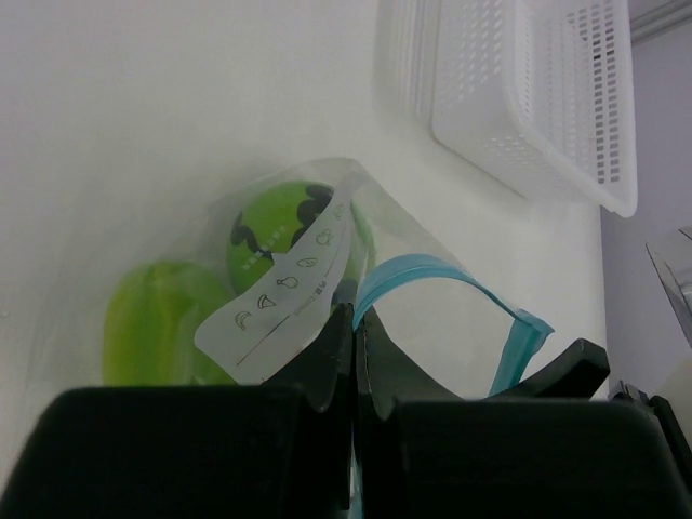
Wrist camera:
hey which is further back, pixel (132, 16) or pixel (481, 181)
Answer: Pixel (481, 181)
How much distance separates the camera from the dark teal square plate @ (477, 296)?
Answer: Not found
How far off is the zip-top bag @ (422, 325) from whoever took this picture?
Answer: 36.7 cm
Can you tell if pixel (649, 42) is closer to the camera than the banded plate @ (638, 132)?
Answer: Not in frame
What's the distance from my viewpoint to pixel (489, 84)?
Answer: 31.7 cm
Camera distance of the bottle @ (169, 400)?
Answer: No bottle in view
